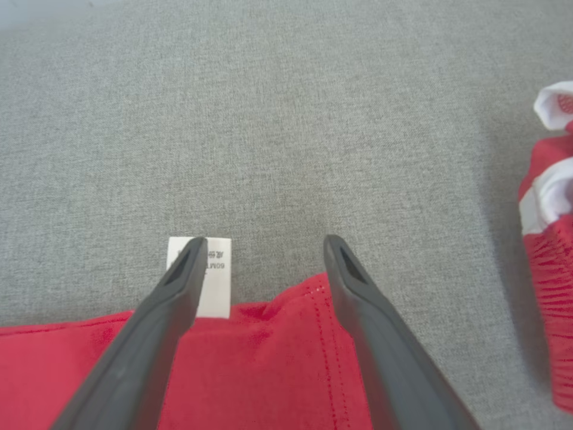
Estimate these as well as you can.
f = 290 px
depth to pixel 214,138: 15.8 cm.
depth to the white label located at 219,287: 12.9 cm.
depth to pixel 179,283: 8.7 cm.
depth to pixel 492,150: 15.3 cm.
